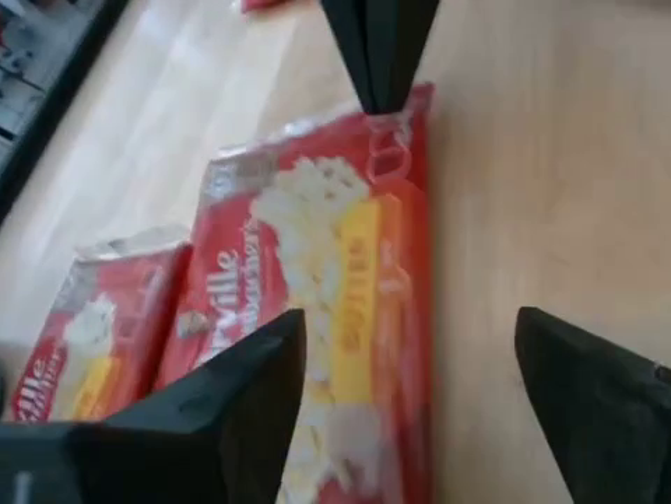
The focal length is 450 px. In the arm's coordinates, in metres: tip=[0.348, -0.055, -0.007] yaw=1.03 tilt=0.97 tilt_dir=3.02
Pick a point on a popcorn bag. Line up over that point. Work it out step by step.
Popcorn bag: at (87, 377)
Where the gripper would land: (424, 342)
Gap right in the picture ~ -0.144 m
Gap up in the picture ~ 0.007 m (measured in the arm's xy plane; from this camera angle, the point appears below the landing spot)
Picture right, in the arm's axes = (cos(yaw), sin(yaw)) = (cos(1.03), sin(1.03)) = (0.515, 0.857)
Picture up, in the arm's axes = (-sin(yaw), cos(yaw)) = (-0.857, 0.515)
Move = gap right * picture right + gap up * picture up = -0.144 * (0.515, 0.857) + 0.007 * (-0.857, 0.515) = (-0.080, -0.120) m
New position = tip + move = (0.348, -0.055) + (-0.080, -0.120) = (0.268, -0.175) m
Distance to move = sqrt((-0.080)**2 + (-0.120)**2) = 0.144 m
Lined up before the move (within 0.02 m)? 0.144 >= 0.02, so no
